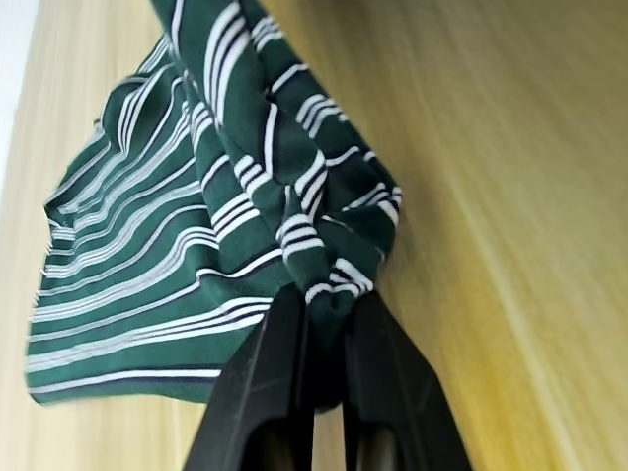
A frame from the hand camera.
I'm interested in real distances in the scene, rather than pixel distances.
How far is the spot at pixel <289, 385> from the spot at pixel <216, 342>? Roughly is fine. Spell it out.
Eighty-two millimetres

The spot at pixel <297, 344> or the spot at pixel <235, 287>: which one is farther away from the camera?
The spot at pixel <235, 287>

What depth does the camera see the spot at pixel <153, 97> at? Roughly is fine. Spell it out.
Two hundred nine millimetres

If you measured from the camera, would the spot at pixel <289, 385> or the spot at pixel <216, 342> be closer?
The spot at pixel <289, 385>

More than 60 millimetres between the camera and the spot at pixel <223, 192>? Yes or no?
Yes

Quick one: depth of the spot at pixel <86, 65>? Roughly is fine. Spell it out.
Four hundred four millimetres

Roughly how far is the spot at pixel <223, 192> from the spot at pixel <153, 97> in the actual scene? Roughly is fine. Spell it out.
One hundred twenty-six millimetres

